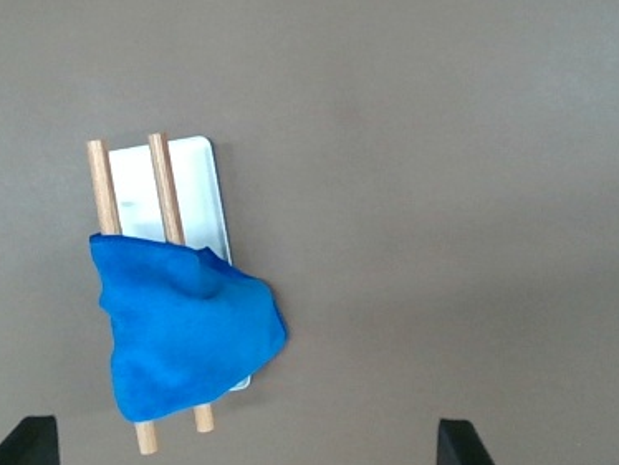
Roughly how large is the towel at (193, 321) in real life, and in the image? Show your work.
Actual size ≈ 12.9 cm
Opposite edges: (181, 246), (207, 403)
Size in the image = √((207 − 181)² + (403 − 246)²) = 159 px
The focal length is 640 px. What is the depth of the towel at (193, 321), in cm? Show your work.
Distance from the camera = focal length × actual size ÷ size in the image = 640 × 12.9 ÷ 159 = 51.9 cm
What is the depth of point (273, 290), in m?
0.615
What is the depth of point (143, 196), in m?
0.601
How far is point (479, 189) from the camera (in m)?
0.609
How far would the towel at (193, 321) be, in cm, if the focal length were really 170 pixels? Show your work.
Distance from the camera = focal length × actual size ÷ size in the image = 170 × 12.9 ÷ 159 = 13.8 cm
